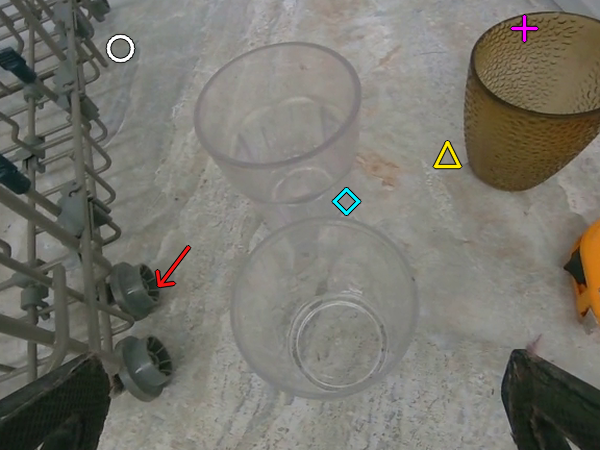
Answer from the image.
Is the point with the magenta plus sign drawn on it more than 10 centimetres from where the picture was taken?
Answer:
yes
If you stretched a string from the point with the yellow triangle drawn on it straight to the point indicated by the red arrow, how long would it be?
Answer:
20.9 centimetres
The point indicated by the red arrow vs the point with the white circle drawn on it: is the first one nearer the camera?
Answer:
yes
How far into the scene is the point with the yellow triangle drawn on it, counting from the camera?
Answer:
27.3 centimetres
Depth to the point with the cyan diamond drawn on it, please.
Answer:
26.0 centimetres
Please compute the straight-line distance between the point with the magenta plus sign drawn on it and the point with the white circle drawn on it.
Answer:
35.7 centimetres
